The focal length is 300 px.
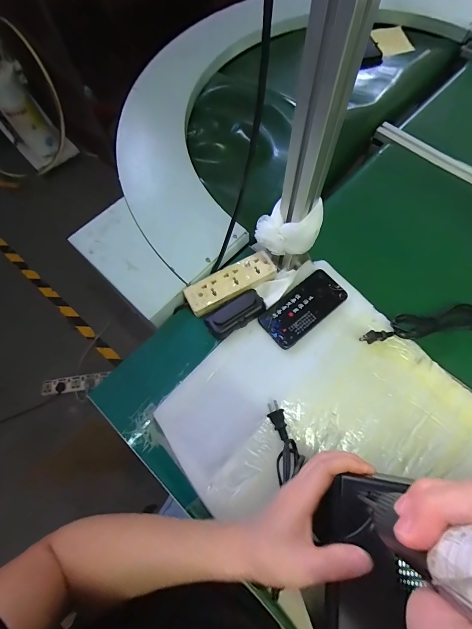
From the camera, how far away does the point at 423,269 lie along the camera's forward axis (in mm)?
710

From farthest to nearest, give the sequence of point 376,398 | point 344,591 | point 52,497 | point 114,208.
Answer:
point 52,497 → point 114,208 → point 376,398 → point 344,591

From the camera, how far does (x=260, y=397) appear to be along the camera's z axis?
1.620 ft

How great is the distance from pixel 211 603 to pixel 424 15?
1453 mm

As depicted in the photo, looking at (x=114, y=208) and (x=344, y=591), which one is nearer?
(x=344, y=591)

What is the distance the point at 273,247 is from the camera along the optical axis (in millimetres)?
477

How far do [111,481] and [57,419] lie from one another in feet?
1.665

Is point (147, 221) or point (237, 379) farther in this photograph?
point (147, 221)

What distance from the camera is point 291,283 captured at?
55.3 cm

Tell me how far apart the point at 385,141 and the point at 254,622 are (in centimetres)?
94.8

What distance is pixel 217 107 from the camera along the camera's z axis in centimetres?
81.6

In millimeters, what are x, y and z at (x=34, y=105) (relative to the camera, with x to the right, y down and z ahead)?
(-935, -971, 1415)

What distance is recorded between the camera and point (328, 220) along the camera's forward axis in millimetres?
748

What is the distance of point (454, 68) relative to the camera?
0.837 metres

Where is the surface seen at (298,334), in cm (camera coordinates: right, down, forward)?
(10.6, 3.4, 52.1)

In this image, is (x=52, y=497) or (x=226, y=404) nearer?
(x=226, y=404)

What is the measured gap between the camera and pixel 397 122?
75.2 cm

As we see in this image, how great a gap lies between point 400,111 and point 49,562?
106.4cm

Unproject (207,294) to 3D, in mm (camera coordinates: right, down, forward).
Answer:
(-52, -36, 542)

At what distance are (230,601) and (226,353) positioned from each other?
32.6 centimetres

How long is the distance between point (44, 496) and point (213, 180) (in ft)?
3.824

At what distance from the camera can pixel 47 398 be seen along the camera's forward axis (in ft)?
4.413

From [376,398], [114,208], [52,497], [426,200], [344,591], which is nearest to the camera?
[344,591]
